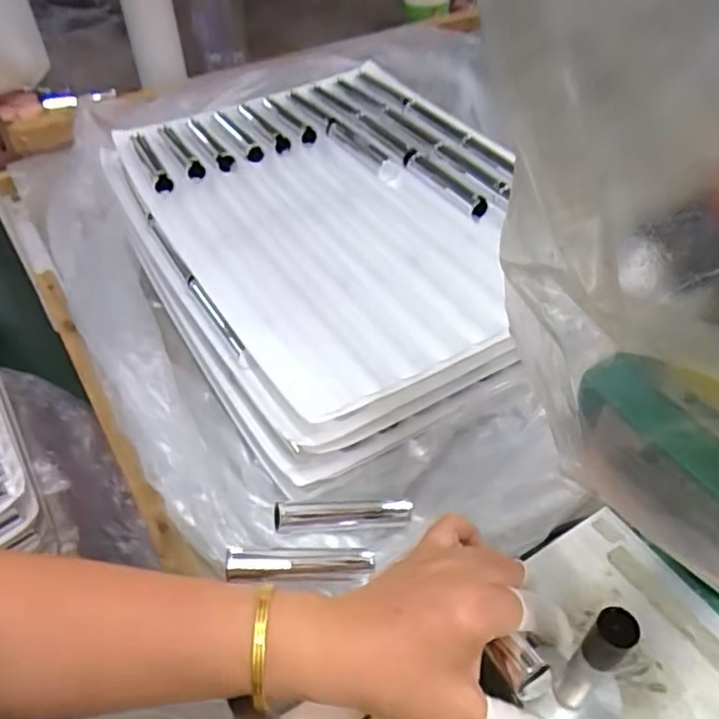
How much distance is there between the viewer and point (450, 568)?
1.033ft

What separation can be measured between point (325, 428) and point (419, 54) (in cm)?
65.5

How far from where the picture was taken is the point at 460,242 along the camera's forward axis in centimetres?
50.3

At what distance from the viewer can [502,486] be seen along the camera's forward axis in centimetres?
40.8

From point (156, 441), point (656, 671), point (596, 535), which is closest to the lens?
point (656, 671)

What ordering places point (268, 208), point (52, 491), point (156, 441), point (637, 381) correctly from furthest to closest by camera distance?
point (52, 491), point (268, 208), point (156, 441), point (637, 381)

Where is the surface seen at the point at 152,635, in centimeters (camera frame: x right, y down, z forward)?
(-10.3, 13.7, 31.1)

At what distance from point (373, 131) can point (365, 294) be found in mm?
252

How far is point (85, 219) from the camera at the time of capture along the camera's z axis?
67.8cm

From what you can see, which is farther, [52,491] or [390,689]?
[52,491]

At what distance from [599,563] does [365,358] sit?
0.193 metres

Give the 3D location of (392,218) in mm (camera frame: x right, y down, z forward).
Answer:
(28, -121, 533)

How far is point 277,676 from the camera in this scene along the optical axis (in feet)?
0.996

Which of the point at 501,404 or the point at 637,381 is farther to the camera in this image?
the point at 501,404

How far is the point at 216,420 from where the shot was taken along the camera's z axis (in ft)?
1.551

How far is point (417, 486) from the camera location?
0.437 m

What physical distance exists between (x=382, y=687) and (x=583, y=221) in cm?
24.0

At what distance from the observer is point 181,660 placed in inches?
12.17

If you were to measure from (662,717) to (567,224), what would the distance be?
0.294m

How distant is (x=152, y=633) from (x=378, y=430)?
0.577ft

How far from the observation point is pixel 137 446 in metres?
0.438

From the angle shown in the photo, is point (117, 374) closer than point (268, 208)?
Yes

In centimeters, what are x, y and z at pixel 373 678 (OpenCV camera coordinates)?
(0.6, 14.8, 29.2)
